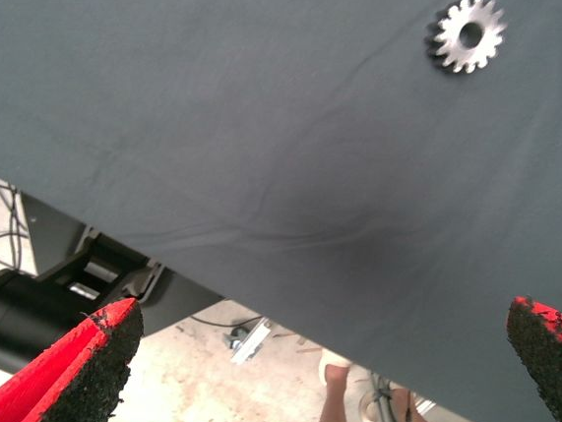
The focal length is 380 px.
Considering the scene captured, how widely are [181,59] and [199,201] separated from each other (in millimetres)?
102

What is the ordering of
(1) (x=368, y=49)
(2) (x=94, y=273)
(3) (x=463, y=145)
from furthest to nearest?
1. (2) (x=94, y=273)
2. (3) (x=463, y=145)
3. (1) (x=368, y=49)

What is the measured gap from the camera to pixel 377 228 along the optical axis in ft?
0.980

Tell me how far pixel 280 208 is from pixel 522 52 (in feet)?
0.662

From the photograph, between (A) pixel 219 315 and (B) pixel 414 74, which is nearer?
(B) pixel 414 74

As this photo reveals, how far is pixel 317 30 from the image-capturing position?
24.8 centimetres

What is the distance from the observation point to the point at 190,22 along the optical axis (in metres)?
0.246

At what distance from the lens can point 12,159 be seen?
28.5 cm

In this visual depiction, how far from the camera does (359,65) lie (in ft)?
0.840

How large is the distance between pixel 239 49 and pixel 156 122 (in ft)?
0.257

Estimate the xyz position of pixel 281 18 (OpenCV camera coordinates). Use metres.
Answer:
(0.000, -0.126, 0.245)

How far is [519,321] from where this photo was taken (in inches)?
3.56

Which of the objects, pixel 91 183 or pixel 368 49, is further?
pixel 91 183

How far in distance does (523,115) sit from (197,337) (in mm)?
1229

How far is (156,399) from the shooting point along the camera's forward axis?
4.380ft

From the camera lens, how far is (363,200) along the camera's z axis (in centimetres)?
29.1

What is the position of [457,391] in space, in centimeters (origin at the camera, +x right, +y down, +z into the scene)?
(17.0, 17.4, 35.6)

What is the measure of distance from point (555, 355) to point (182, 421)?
1.534 meters

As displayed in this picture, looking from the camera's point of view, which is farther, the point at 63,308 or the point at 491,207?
the point at 63,308

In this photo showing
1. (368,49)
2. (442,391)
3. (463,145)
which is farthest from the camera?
(442,391)

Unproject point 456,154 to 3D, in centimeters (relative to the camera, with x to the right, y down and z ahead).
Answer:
(13.1, -4.2, 27.6)

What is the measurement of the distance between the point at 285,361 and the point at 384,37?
126.4cm

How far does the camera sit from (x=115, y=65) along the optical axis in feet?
0.844
